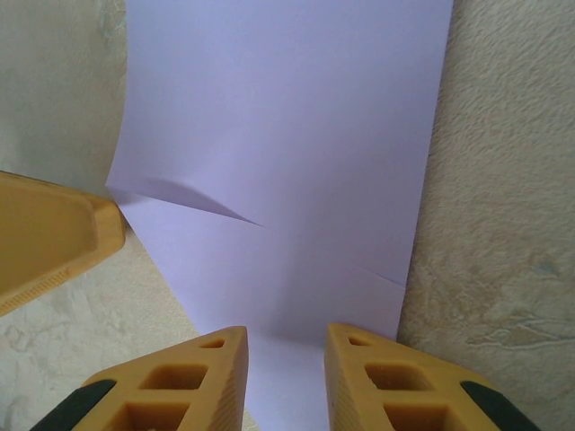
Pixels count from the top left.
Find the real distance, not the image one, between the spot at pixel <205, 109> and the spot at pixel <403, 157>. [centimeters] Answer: 6 cm
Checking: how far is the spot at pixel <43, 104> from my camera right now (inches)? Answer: 6 in
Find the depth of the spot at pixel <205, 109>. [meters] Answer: 0.10 m
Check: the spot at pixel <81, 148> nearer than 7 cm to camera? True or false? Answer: false
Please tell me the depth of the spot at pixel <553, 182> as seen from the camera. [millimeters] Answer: 61 mm
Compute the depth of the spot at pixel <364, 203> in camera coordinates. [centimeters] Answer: 8 cm
